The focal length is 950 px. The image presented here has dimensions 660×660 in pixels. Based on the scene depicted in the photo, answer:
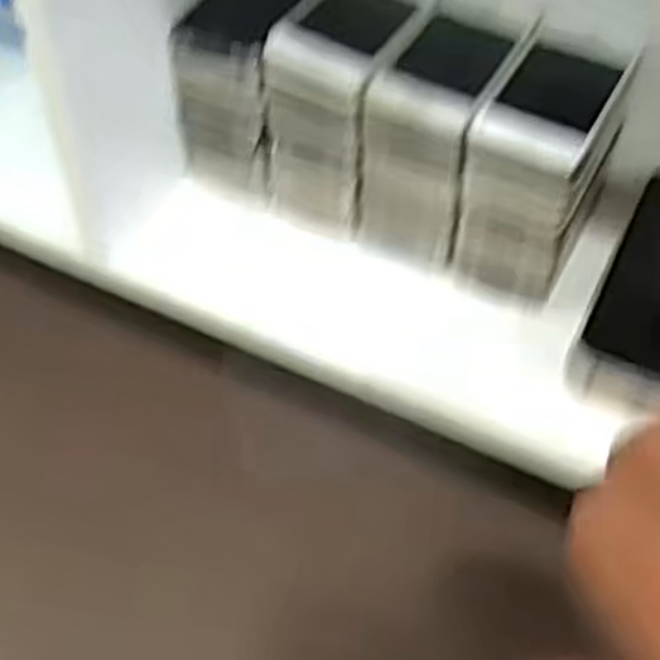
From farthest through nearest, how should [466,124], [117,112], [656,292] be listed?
[656,292] > [117,112] > [466,124]

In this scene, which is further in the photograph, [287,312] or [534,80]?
[287,312]

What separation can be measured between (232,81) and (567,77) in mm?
180

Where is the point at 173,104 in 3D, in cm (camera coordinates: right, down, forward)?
(-9.1, -13.1, 55.0)

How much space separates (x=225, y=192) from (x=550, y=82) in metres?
0.203

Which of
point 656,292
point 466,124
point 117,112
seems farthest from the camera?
point 656,292

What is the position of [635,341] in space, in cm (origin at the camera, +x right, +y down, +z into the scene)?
(26.9, 1.0, 83.8)

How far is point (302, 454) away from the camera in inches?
24.97

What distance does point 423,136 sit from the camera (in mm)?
485

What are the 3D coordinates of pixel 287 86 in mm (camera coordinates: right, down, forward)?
(-23, -130, 503)

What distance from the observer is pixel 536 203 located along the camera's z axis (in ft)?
1.554

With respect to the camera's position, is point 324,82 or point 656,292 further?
point 656,292

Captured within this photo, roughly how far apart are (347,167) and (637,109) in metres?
0.176

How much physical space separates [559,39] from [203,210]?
0.749 feet

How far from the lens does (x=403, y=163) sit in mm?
504

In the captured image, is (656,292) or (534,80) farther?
(656,292)

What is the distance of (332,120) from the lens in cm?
50.4

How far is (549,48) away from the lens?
49.9 cm

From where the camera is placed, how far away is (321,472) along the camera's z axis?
0.629 m

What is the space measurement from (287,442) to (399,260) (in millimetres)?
158

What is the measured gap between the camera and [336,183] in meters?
0.535

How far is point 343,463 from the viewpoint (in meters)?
0.628

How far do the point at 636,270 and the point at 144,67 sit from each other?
49.4cm
